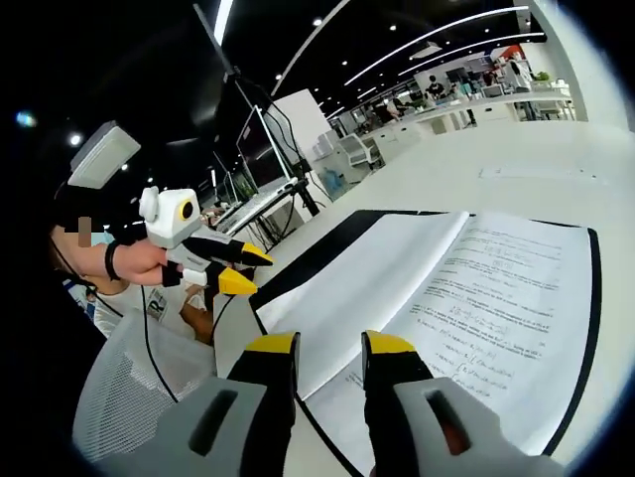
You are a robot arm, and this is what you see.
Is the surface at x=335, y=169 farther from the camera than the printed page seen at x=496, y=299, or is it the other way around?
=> the surface at x=335, y=169
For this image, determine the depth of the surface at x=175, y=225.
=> 21.0 cm
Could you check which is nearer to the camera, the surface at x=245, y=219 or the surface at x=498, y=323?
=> the surface at x=498, y=323
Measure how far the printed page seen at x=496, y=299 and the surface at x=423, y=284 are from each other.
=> 8.0 cm
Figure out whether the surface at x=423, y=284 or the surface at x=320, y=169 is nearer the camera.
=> the surface at x=423, y=284
